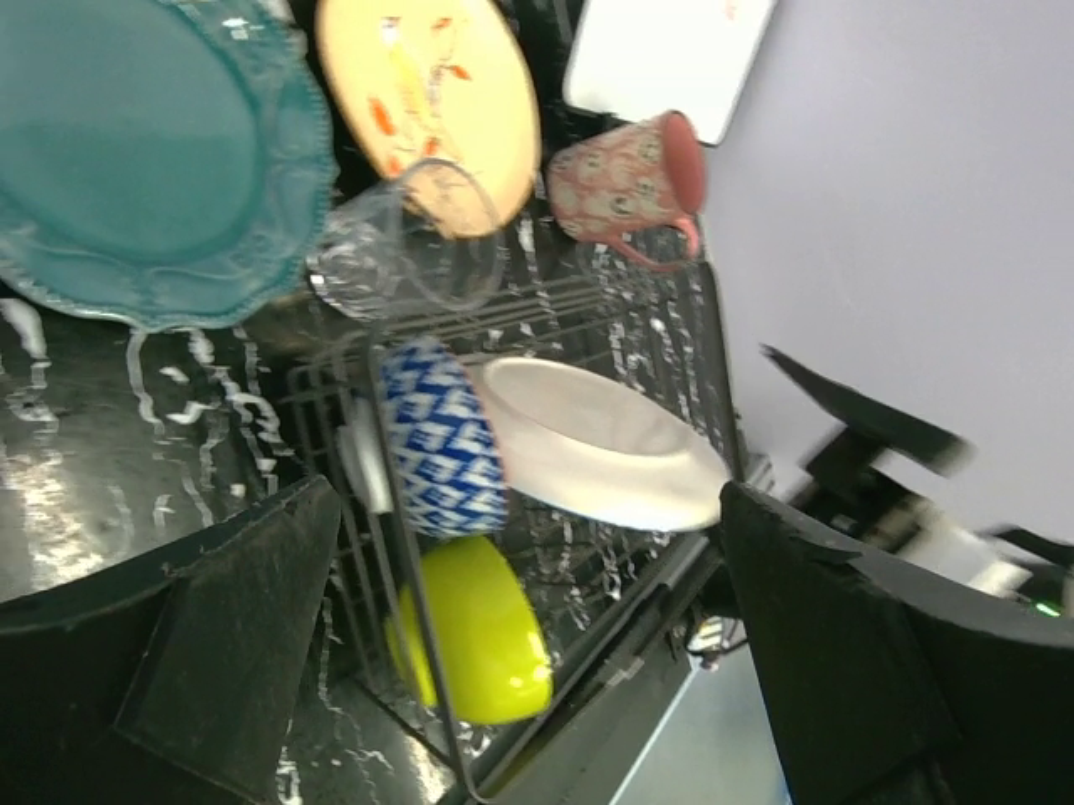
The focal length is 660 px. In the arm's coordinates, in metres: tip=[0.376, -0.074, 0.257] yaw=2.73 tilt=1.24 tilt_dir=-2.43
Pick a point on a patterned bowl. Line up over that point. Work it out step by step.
Patterned bowl: pixel (442, 440)
Spot straight below the gripper: (113, 494)
Gap right in the image: about 0.098 m
Gap up in the image: about 0.028 m
Image right, in the arm's axes = (cos(yaw), sin(yaw)) = (cos(2.73), sin(2.73)) = (-0.916, 0.400)
Image up, in the arm's axes = (-sin(yaw), cos(yaw)) = (-0.400, -0.916)
Move = gap right * image right + gap up * image up = 0.098 * (-0.916, 0.400) + 0.028 * (-0.400, -0.916) = (-0.101, 0.014) m
Target = tip + move = (0.376, -0.074) + (-0.101, 0.014) = (0.275, -0.060) m
Length of the move = sqrt((-0.101)^2 + 0.014^2) = 0.102 m
Already lined up (within 0.02 m)? 0.102 >= 0.02, so no
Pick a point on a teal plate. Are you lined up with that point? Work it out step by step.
Teal plate: pixel (170, 168)
Spot straight below the gripper: (113, 494)
Gap right in the image: about 0.008 m
Gap up in the image: about 0.166 m
Image right, in the arm's axes = (cos(yaw), sin(yaw)) = (cos(2.73), sin(2.73)) = (-0.916, 0.400)
Image up, in the arm's axes = (-sin(yaw), cos(yaw)) = (-0.400, -0.916)
Move = gap right * image right + gap up * image up = 0.008 * (-0.916, 0.400) + 0.166 * (-0.400, -0.916) = (-0.074, -0.149) m
Target = tip + move = (0.376, -0.074) + (-0.074, -0.149) = (0.302, -0.223) m
Length of the move = sqrt((-0.074)^2 + (-0.149)^2) = 0.166 m
Lined up (within 0.02 m)? 0.166 >= 0.02, so no
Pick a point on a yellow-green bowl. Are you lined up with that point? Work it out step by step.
Yellow-green bowl: pixel (497, 666)
Spot straight below the gripper: (113, 494)
Gap right in the image: about 0.145 m
Gap up in the image: about -0.083 m
Image right, in the arm's axes = (cos(yaw), sin(yaw)) = (cos(2.73), sin(2.73)) = (-0.916, 0.400)
Image up, in the arm's axes = (-sin(yaw), cos(yaw)) = (-0.400, -0.916)
Move = gap right * image right + gap up * image up = 0.145 * (-0.916, 0.400) + (-0.083) * (-0.400, -0.916) = (-0.100, 0.134) m
Target = tip + move = (0.376, -0.074) + (-0.100, 0.134) = (0.276, 0.060) m
Length of the move = sqrt((-0.100)^2 + 0.134^2) = 0.167 m
Lined up (within 0.02 m)? 0.167 >= 0.02, so no
